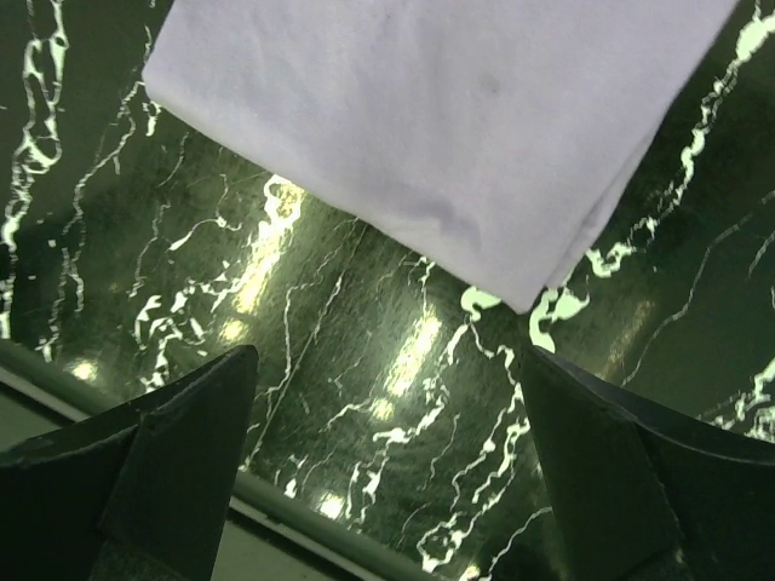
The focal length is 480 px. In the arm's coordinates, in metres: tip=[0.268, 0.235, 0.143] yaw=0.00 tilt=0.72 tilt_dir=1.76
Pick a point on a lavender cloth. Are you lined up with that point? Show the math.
Lavender cloth: at (482, 130)
Spot straight below the gripper: (426, 292)
Gap right in the picture ~ 0.030 m
Gap up in the picture ~ 0.085 m
Picture right, in the arm's axes = (cos(yaw), sin(yaw)) = (cos(0.00), sin(0.00)) = (1.000, 0.000)
Picture up, in the arm's axes = (-sin(yaw), cos(yaw)) = (0.000, 1.000)
Move = gap right * picture right + gap up * picture up = 0.030 * (1.000, 0.000) + 0.085 * (0.000, 1.000) = (0.030, 0.085) m
Target = tip + move = (0.268, 0.235) + (0.030, 0.085) = (0.298, 0.320) m
Length of the move = sqrt(0.030**2 + 0.085**2) = 0.090 m
Lined up (within 0.02 m)? 0.090 >= 0.02, so no
